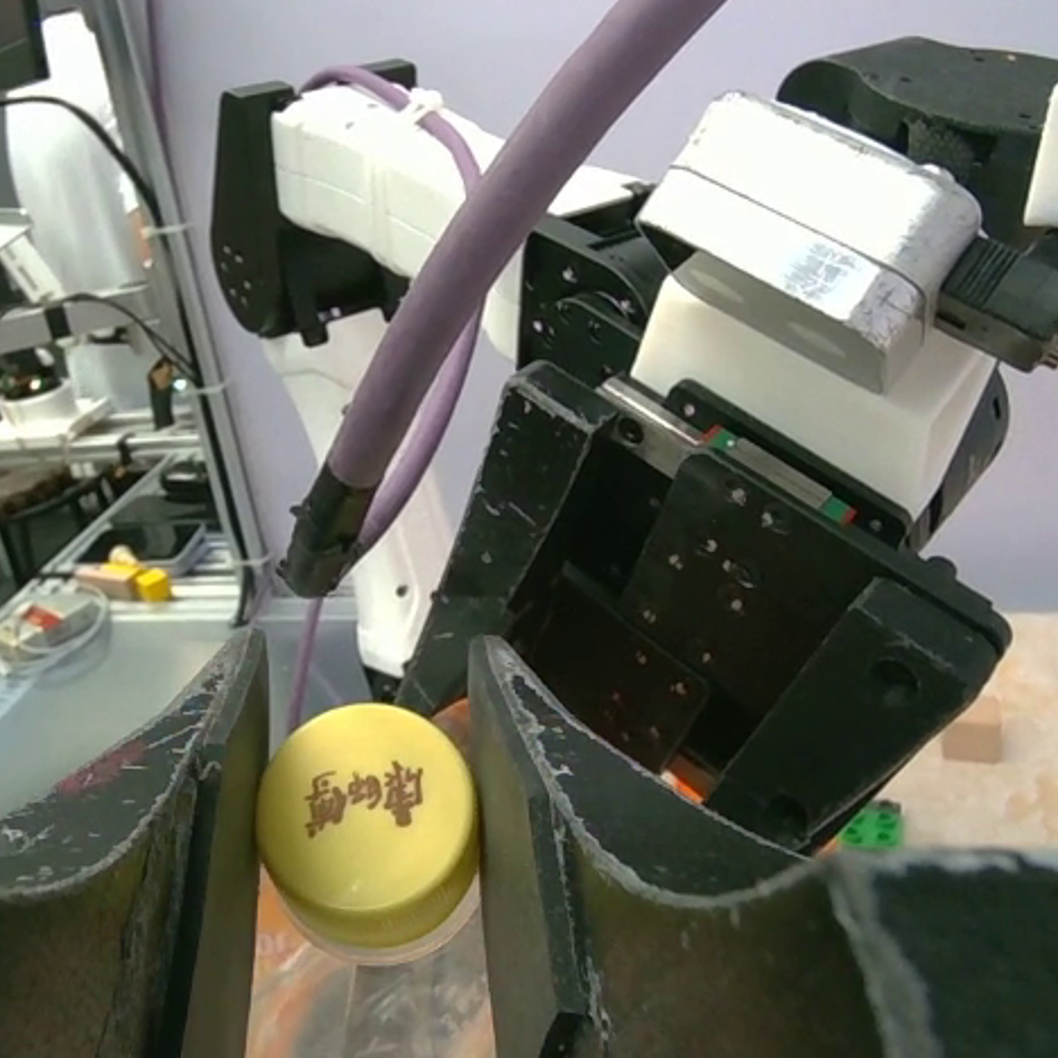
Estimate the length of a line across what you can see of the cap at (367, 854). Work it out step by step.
True size ~ 2.9 cm
Edge pixels: (367, 704), (367, 948)
Size in the image = 948 - 704 = 244 px
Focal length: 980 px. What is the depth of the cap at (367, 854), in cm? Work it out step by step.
Depth = focal length * true size / size in the image = 980 * 2.9 / 244 = 11.6 cm
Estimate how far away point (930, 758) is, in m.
0.620
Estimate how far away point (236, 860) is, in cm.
10.5
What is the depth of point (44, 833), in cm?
7.6
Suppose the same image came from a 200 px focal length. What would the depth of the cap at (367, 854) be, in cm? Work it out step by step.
Depth = focal length * true size / size in the image = 200 * 2.9 / 244 = 2.4 cm
